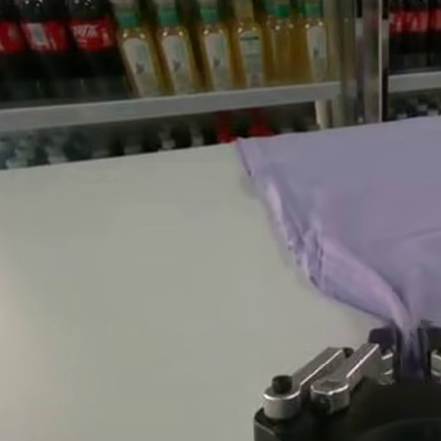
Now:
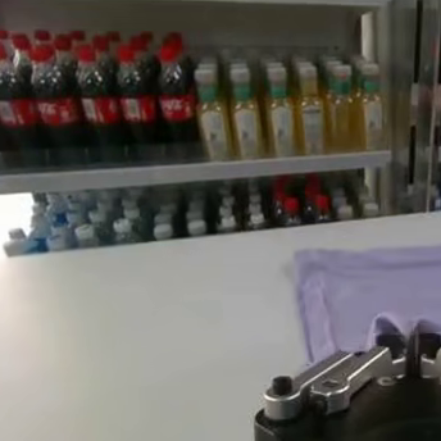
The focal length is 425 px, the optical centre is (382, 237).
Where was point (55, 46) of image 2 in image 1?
out of view
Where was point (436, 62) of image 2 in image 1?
out of view
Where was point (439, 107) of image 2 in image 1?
[385, 31]
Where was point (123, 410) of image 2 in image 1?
[16, 330]
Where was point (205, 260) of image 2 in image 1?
[122, 183]
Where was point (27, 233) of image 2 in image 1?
out of view
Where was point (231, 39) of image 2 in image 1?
out of view
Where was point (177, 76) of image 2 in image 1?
out of view
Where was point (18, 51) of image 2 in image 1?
out of view
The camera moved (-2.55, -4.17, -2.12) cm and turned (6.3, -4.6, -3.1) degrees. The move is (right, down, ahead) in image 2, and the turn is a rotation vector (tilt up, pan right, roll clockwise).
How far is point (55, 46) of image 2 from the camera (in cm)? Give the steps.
Match in image 1: out of view, so can't triangulate
Depth ≈ 88.6 cm
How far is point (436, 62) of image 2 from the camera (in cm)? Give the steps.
Match in image 1: out of view, so can't triangulate
Depth ≈ 88.1 cm
